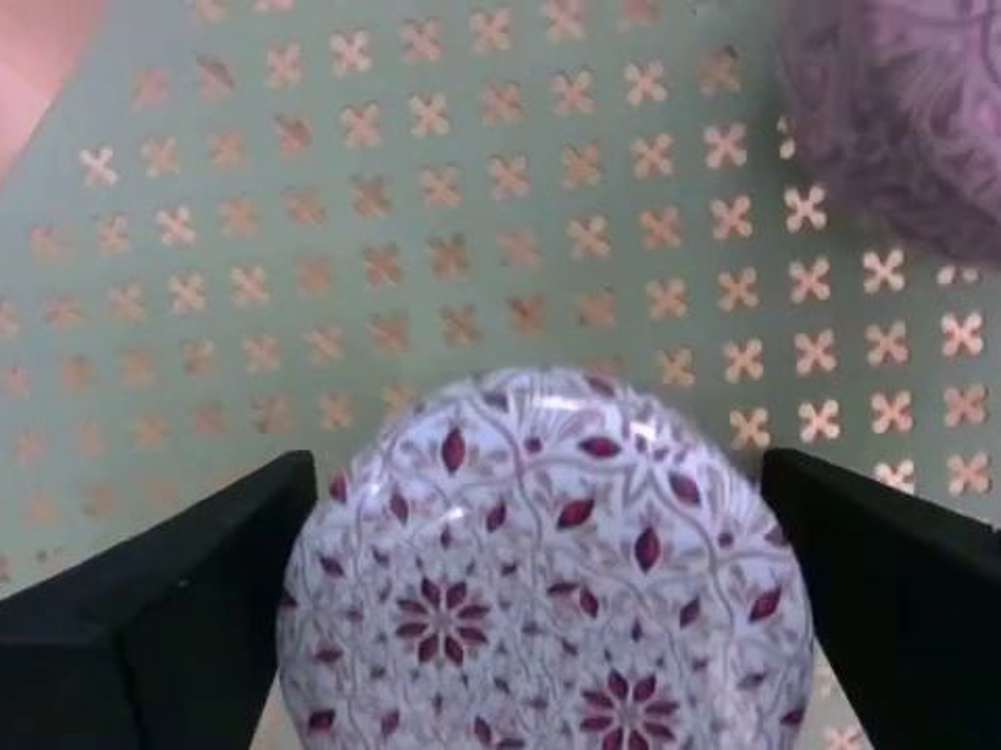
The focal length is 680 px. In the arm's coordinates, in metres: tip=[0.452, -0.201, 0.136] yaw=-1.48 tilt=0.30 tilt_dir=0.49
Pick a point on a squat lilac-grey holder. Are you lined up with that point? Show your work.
Squat lilac-grey holder: at (549, 573)
Going straight down, the gripper lands at: (557, 486)
Gap right in the image ≈ 0.001 m
Gap up in the image ≈ 0.000 m
Image right, in the arm's axes = (cos(yaw), sin(yaw)) = (cos(-1.48), sin(-1.48)) = (0.091, -0.996)
Image up, in the arm's axes = (-sin(yaw), cos(yaw)) = (0.996, 0.091)
Move = gap right × image right + gap up × image up = 0.001 × (0.091, -0.996) + 0.000 × (0.996, 0.091) = (0.000, -0.001) m
New position = tip + move = (0.452, -0.201) + (0.000, -0.001) = (0.452, -0.202) m
Distance to move = √(0.000² + (-0.001)²) = 0.001 m
Lined up (within 0.02 m)? 0.001 < 0.02, so yes
